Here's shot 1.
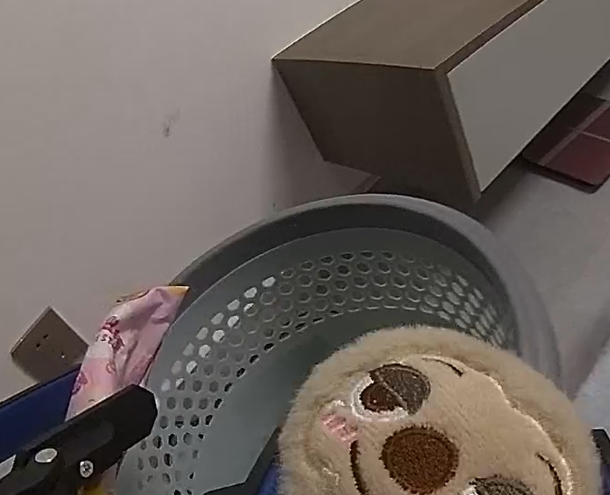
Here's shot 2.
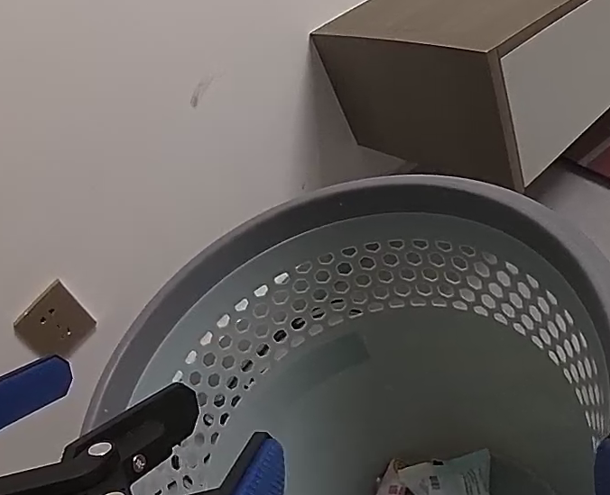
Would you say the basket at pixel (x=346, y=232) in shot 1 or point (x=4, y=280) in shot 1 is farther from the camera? point (x=4, y=280) in shot 1
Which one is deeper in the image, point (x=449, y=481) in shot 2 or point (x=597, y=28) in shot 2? point (x=597, y=28) in shot 2
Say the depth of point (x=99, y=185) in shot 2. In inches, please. 26.4 in
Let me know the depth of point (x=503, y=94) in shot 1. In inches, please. 26.1 in
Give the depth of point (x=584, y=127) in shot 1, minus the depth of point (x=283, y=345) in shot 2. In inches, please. 24.4 in
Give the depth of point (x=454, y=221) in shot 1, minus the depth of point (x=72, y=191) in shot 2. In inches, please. -14.7 in
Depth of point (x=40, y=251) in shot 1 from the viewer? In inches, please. 27.0 in
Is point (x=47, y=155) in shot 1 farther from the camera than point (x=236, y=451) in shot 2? yep
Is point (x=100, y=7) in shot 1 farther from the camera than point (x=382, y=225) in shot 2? yep
